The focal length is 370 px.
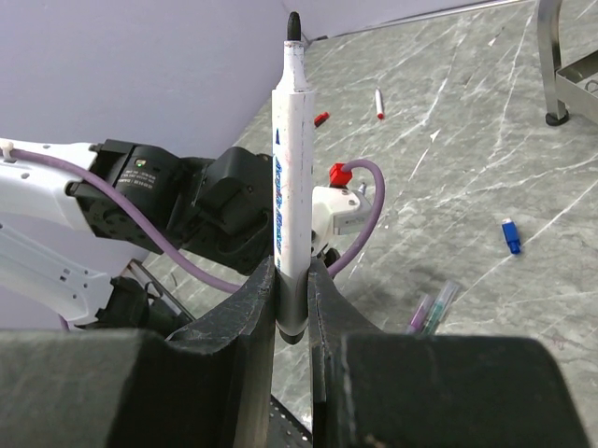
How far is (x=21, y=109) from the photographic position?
0.636 m

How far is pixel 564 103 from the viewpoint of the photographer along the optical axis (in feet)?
1.292

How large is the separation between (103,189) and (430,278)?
33.5cm

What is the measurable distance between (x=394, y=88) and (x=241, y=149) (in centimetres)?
45.9

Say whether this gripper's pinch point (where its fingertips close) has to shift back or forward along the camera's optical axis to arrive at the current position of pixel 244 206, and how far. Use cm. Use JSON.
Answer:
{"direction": "forward", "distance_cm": 13.0}

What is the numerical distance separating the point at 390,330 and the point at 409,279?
0.210 ft

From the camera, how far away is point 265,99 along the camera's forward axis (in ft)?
3.111

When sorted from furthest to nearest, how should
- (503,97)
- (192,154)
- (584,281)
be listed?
(192,154)
(503,97)
(584,281)

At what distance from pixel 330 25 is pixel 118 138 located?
0.579m

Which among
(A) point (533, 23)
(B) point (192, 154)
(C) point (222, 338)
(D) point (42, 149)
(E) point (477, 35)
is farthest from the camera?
(B) point (192, 154)

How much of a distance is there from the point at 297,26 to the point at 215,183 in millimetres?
180

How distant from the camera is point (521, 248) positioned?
14.77 inches

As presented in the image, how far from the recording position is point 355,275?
0.472 meters

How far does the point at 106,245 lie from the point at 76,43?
15.69 inches

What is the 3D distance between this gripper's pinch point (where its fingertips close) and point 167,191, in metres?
0.174

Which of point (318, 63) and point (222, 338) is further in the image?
point (318, 63)

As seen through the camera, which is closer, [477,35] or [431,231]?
[431,231]

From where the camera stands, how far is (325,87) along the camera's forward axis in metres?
0.788

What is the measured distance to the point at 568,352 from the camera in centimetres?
30.7

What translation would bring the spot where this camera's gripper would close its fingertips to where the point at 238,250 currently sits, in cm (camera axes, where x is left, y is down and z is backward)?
(5.2, 0.6, -16.5)

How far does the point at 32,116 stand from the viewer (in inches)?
25.50

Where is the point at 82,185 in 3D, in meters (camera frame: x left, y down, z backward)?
(0.172, -0.028, -0.280)

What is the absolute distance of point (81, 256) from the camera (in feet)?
2.492

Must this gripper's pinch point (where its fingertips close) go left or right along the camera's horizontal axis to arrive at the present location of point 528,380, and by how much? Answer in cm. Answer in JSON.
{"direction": "right", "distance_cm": 2.4}

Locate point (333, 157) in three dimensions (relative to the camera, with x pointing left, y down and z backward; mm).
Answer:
(-47, -112, -635)

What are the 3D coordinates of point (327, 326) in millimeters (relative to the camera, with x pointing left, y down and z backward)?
(-5, 23, -80)
